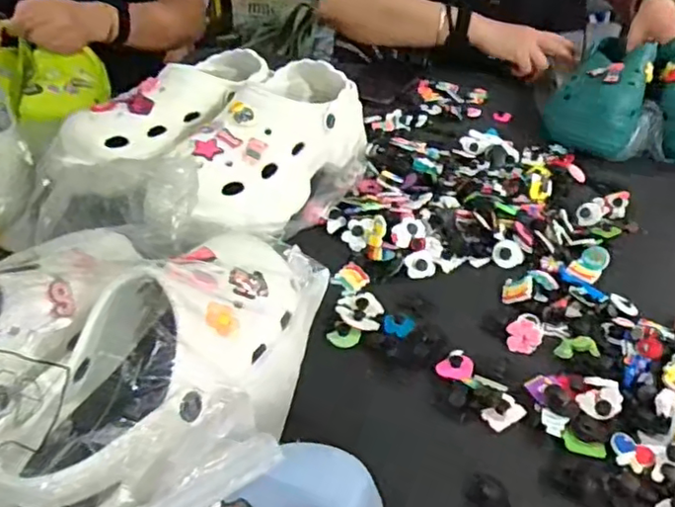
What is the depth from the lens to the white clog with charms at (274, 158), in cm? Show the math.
Opposite edges: (184, 145), (366, 145)
Physical size parallel to the image plane ≈ 18.2 cm
Size in the image = 366 − 184 = 182 px
Focal length ≈ 610 px
Depth = focal length × physical size ÷ size in the image = 610 × 18.2 ÷ 182 = 61.0 cm
